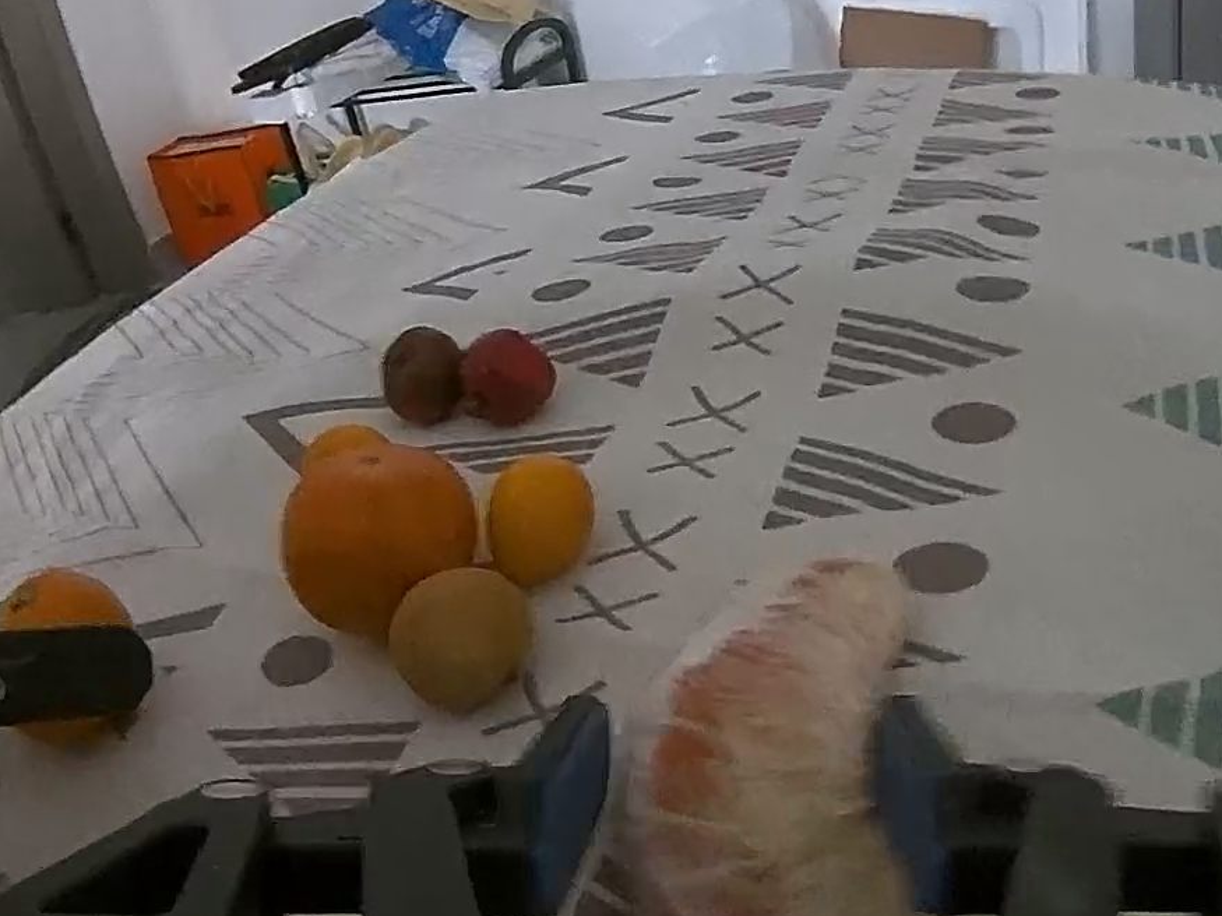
Prompt: With left and right reversed by mistake, which of the peeled segment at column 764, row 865 or the small yellow-green fruit at column 461, row 631 would be picked as 'the one on the left'?
Response: the peeled segment

Prompt: Pulled directly away from the camera, would the small yellow-green fruit at column 461, row 631 lead the way ahead of the peeled segment?
Response: yes

Prompt: Suppose someone stood far beyond both objects, looking straight back toward the camera. Which would be nearer to them, the small yellow-green fruit at column 461, row 631 or the peeled segment?
Response: the small yellow-green fruit

Prompt: Starting your eye at the peeled segment in the image and moving it to the small yellow-green fruit at column 461, row 631, does your gaze move left or right?
Response: left

